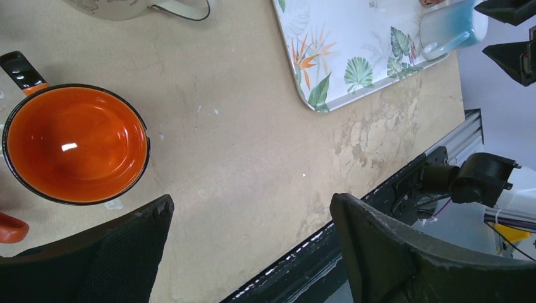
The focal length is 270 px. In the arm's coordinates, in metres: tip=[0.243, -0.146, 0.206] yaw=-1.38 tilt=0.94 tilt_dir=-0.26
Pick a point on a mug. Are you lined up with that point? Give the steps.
Mug: pixel (77, 144)
Spot straight below the gripper: (177, 173)
Offset right in the image ≈ -0.095 m
Offset up in the image ≈ 0.032 m
Image right, in the arm's axes = (cos(yaw), sin(yaw)) = (cos(-1.38), sin(-1.38)) = (0.190, -0.982)
Image up, in the arm's axes = (-sin(yaw), cos(yaw)) = (0.982, 0.190)
Move = offset right * image right + offset up * image up = -0.095 * (0.190, -0.982) + 0.032 * (0.982, 0.190) = (0.013, 0.099) m
Goal = tip + move = (0.243, -0.146) + (0.013, 0.099) = (0.256, -0.047) m
Length of the move = sqrt(0.013^2 + 0.099^2) = 0.100 m
Lined up (within 0.02 m)? 0.100 >= 0.02, so no
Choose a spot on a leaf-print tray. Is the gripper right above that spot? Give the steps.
Leaf-print tray: pixel (352, 40)
Spot straight below the gripper: (177, 173)
Offset right in the image ≈ 0.274 m
Offset up in the image ≈ 0.208 m
Image right, in the arm's axes = (cos(yaw), sin(yaw)) = (cos(-1.38), sin(-1.38)) = (0.190, -0.982)
Image up, in the arm's axes = (-sin(yaw), cos(yaw)) = (0.982, 0.190)
Move = offset right * image right + offset up * image up = 0.274 * (0.190, -0.982) + 0.208 * (0.982, 0.190) = (0.256, -0.230) m
Goal = tip + move = (0.243, -0.146) + (0.256, -0.230) = (0.499, -0.376) m
Length of the move = sqrt(0.256^2 + (-0.230)^2) = 0.344 m
Lined up (within 0.02 m)? 0.344 >= 0.02, so no
